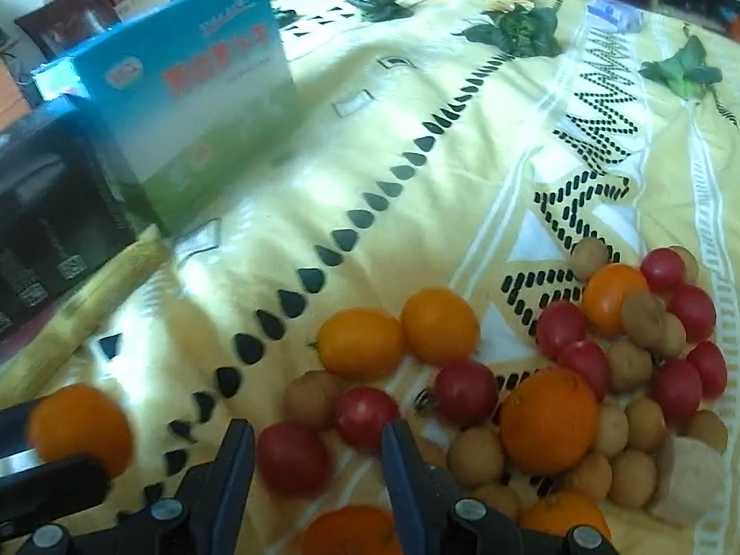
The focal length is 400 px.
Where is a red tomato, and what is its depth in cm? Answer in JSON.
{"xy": [294, 463], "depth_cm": 14.3}
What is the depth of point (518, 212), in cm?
21.1
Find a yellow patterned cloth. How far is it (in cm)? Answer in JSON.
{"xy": [448, 161], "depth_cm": 24.4}
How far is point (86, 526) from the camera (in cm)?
15.4
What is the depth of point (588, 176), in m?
0.19
